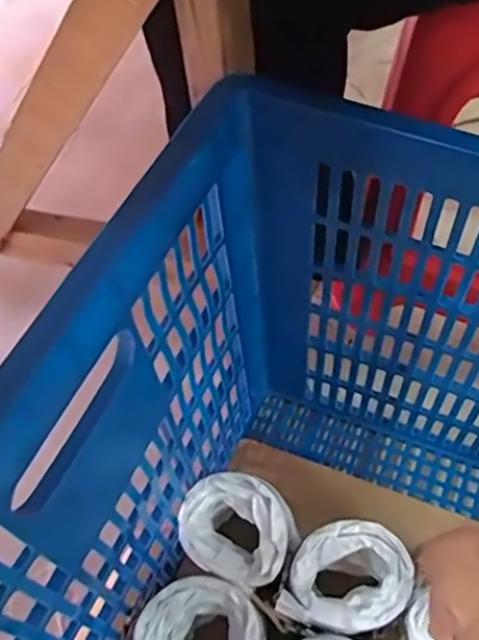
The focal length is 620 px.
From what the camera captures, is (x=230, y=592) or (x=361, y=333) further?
(x=361, y=333)

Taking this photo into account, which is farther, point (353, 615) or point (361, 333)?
point (361, 333)

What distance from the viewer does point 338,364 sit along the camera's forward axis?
614 millimetres

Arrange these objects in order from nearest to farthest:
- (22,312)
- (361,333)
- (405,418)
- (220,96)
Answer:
(220,96) → (361,333) → (405,418) → (22,312)

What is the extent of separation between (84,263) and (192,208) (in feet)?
0.292

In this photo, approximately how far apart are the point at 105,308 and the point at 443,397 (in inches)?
14.75

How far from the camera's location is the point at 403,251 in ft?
1.486

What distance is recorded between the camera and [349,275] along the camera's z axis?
0.501m

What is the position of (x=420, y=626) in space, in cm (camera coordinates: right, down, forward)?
(14.6, 24.7, 47.3)

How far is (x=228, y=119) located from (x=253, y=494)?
31.3 cm

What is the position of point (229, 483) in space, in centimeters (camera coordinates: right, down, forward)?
(-0.6, 14.4, 54.4)

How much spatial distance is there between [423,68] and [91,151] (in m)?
0.324

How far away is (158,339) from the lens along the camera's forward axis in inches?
16.17

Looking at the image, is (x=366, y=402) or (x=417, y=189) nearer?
(x=417, y=189)

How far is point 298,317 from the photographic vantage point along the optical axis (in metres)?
0.579

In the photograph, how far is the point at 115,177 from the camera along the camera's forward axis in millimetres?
658

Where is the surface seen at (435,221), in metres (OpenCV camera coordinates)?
(0.135, -0.067, 0.412)

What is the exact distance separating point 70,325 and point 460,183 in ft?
0.815

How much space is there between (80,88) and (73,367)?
217 mm

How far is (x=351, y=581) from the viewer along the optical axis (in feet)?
1.749

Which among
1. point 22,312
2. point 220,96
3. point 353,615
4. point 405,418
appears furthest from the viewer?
point 22,312

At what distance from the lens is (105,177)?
2.138 ft

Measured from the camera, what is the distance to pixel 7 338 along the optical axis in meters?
0.832
